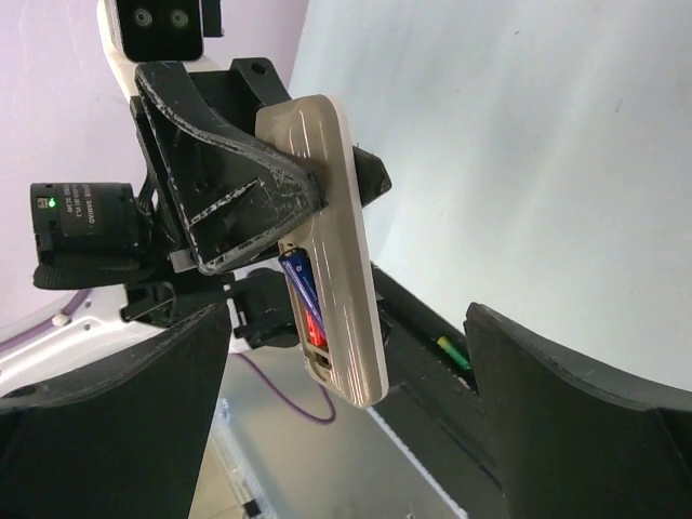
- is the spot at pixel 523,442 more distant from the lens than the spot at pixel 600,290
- No.
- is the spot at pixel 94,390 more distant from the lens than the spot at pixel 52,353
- No.
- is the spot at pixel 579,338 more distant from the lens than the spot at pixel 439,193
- No.
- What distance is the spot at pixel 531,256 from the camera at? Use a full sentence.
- The distance from the camera to the spot at pixel 531,256 comes out to 371 mm.
